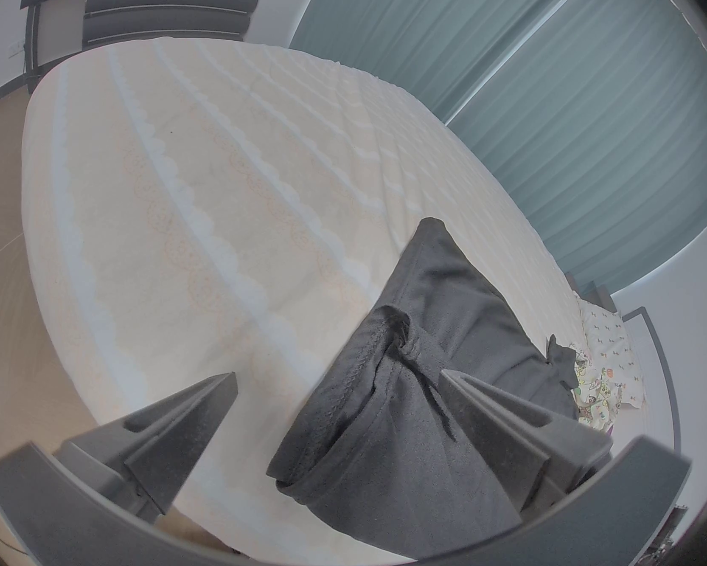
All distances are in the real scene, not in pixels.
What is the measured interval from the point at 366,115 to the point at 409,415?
1.483ft

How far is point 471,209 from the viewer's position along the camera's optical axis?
41.8 centimetres

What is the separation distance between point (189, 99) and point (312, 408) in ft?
1.003

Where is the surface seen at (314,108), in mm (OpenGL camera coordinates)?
(-55, 262, -270)

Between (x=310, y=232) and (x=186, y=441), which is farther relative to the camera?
(x=310, y=232)

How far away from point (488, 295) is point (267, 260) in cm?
26.5

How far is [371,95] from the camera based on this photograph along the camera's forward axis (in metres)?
0.483

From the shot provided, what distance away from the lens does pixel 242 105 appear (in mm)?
189

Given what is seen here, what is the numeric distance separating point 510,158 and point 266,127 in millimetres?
1581

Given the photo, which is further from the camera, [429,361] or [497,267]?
[497,267]

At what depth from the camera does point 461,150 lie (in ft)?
2.591

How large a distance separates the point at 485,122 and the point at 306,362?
166.1cm

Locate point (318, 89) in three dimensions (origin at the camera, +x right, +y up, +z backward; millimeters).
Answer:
(-61, 365, -322)

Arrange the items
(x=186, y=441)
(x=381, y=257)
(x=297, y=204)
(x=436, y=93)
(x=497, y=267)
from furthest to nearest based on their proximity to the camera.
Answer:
(x=436, y=93), (x=497, y=267), (x=381, y=257), (x=297, y=204), (x=186, y=441)

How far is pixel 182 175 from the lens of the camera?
11.9 cm

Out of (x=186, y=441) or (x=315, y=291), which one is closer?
(x=186, y=441)

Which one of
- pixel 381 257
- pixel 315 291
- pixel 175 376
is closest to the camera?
pixel 175 376

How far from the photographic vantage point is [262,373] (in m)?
0.105

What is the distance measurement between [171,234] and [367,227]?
0.513 ft

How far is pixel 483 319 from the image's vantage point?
0.776ft

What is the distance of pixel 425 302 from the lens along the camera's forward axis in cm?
18.5

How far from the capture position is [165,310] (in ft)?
0.291

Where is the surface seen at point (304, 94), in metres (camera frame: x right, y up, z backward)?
(-0.077, 0.311, -0.282)
